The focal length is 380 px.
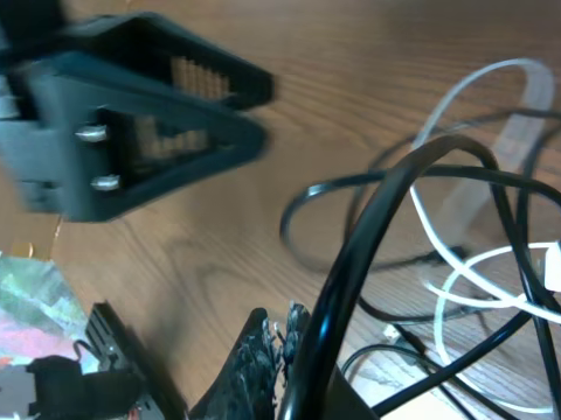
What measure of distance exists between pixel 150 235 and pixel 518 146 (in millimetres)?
524

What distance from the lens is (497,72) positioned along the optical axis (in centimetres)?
30.3

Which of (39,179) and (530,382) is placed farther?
(530,382)

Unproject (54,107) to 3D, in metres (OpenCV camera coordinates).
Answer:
(-0.078, -0.035, 0.127)

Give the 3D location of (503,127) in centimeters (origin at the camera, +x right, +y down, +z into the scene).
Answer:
(17.1, -6.3, 29.3)

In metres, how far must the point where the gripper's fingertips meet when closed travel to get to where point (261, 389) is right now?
0.037

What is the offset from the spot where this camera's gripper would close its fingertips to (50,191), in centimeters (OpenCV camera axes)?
(-9.0, -4.2, 5.5)

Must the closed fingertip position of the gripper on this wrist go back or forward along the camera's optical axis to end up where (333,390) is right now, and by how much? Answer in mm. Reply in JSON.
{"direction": "back", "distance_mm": 36}

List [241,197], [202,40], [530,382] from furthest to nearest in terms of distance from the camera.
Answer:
[241,197], [530,382], [202,40]

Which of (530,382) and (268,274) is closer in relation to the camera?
(530,382)

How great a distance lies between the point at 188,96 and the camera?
143 millimetres

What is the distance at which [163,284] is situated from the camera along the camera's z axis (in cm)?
56.9

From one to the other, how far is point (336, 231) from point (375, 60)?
0.582 ft

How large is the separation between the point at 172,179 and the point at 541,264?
251 millimetres

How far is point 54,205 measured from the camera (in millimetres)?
155

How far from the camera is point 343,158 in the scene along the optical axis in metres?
0.388

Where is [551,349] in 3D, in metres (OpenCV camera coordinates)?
(0.176, 0.091, 0.250)

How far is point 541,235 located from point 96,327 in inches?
25.85

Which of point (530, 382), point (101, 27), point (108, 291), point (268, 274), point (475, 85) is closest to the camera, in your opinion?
point (101, 27)

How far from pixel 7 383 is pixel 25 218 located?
0.600m

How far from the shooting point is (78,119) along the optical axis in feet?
0.430

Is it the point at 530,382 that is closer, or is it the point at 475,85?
the point at 530,382

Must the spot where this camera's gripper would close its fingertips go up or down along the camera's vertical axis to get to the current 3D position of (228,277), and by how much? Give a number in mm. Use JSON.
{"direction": "down", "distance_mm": 50}

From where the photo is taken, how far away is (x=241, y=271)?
458mm

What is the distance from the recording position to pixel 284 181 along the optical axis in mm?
437

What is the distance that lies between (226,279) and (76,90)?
0.372 metres

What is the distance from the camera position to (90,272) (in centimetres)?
75.2
